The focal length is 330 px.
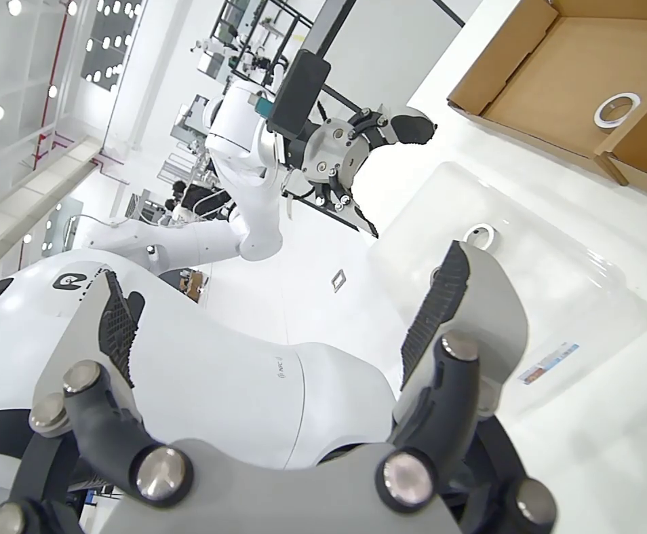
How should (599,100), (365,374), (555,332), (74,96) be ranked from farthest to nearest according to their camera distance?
(74,96), (365,374), (599,100), (555,332)

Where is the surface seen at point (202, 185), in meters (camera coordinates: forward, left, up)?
(3.478, 1.394, 0.893)

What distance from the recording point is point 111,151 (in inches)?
196.50

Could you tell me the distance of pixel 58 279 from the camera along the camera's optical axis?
34.0 centimetres

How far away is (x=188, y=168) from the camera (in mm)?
4310

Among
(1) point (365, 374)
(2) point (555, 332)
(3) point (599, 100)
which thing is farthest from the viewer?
(1) point (365, 374)

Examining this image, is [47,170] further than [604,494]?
Yes

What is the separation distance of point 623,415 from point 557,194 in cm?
26.4

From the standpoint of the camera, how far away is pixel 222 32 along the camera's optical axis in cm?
407.3

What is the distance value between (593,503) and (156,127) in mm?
5945

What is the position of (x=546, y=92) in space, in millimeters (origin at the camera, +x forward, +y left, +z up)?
(500, -338, 264)

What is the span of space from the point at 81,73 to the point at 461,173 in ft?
19.821

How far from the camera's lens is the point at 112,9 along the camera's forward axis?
3.914 meters

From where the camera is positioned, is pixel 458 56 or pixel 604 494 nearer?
pixel 604 494

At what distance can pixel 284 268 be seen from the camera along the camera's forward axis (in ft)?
9.085

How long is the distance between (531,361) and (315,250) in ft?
6.657

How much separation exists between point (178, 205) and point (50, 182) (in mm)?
2728

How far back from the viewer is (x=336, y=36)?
33.34 inches

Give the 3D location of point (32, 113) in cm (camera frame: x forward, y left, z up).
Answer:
(407.0, 423.7, 221.9)

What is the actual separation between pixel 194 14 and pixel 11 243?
4032mm

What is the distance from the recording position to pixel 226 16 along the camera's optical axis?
4081 millimetres

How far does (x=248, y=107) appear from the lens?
0.390 m

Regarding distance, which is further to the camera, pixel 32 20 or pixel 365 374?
pixel 32 20
